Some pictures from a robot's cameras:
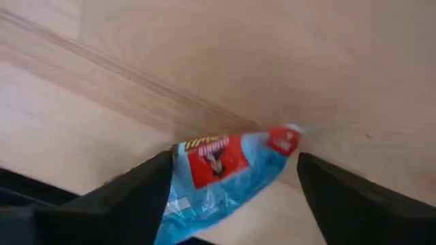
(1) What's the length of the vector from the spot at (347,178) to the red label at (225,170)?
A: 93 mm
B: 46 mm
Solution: B
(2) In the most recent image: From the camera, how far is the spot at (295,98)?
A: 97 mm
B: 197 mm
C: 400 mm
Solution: A
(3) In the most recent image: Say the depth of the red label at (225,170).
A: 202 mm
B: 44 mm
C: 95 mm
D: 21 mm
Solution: C
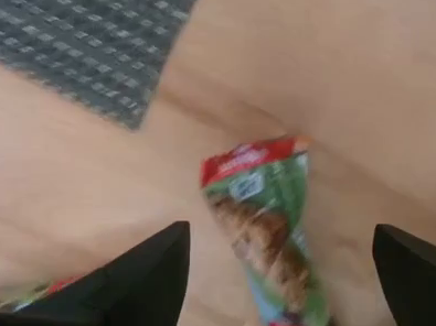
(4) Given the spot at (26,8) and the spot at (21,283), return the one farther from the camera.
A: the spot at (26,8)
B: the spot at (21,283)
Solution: B
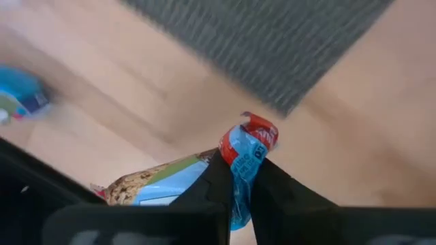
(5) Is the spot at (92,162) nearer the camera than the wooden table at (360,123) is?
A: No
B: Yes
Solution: A
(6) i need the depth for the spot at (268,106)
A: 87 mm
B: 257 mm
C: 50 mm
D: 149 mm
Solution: D
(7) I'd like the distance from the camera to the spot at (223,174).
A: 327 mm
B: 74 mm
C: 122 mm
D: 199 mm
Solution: B
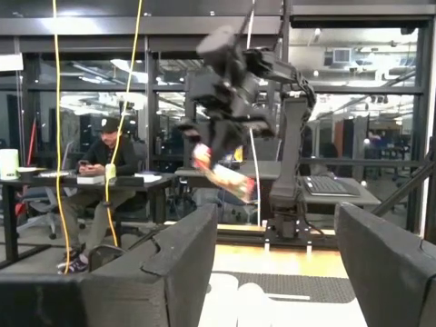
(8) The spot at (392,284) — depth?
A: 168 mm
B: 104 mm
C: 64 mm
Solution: C
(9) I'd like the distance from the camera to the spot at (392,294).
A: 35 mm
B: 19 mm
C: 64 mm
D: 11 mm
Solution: C
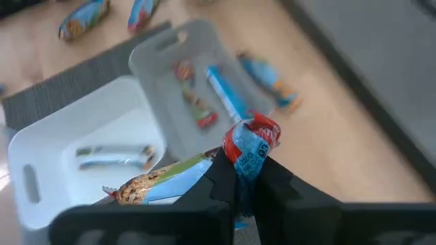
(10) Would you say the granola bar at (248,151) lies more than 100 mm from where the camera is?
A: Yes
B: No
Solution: B
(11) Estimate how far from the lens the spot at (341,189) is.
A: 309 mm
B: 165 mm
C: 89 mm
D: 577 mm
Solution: A
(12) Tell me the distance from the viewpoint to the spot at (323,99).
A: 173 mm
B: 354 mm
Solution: B
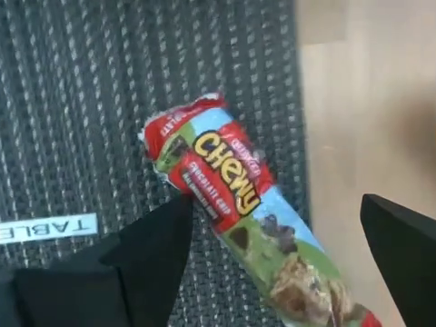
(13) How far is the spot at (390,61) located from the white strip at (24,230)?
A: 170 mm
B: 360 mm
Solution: A
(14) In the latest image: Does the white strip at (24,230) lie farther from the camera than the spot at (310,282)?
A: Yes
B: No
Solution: A
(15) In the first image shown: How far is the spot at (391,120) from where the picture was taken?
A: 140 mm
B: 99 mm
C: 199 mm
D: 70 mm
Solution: B
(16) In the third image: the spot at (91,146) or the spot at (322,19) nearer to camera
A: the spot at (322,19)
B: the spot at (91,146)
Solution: A
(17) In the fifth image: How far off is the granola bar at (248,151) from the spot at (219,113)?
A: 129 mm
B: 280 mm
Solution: B
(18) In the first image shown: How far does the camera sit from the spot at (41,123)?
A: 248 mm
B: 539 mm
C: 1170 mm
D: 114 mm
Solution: D
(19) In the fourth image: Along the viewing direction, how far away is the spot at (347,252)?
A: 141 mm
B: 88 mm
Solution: B
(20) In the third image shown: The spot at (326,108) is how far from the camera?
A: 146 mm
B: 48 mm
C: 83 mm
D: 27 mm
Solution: A
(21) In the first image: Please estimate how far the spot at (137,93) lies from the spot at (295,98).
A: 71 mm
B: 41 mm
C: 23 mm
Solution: A
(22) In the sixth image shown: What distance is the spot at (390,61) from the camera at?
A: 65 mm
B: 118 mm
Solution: B
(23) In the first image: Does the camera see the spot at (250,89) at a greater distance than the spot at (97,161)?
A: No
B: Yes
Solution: A
